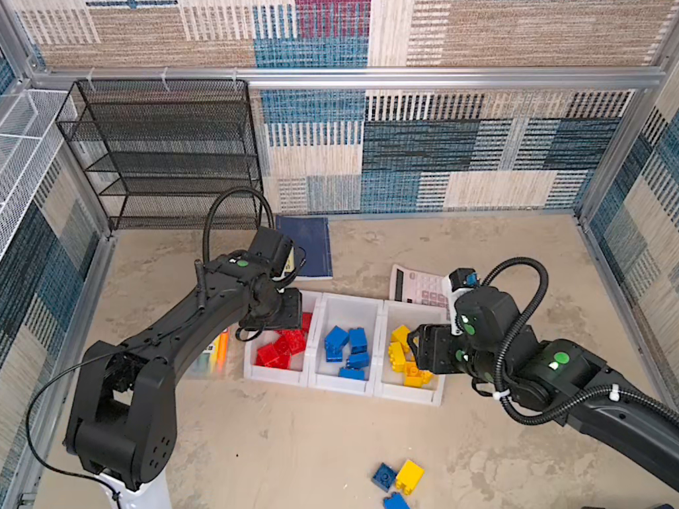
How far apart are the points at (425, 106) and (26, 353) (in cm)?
92.3
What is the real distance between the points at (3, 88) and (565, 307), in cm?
116.5
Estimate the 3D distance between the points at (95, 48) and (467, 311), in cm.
81.7
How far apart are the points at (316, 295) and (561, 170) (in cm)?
66.7
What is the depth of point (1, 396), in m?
0.866
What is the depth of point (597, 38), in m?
0.931
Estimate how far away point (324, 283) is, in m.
1.108
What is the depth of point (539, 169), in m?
1.177
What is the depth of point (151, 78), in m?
0.919
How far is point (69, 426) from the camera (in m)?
0.504
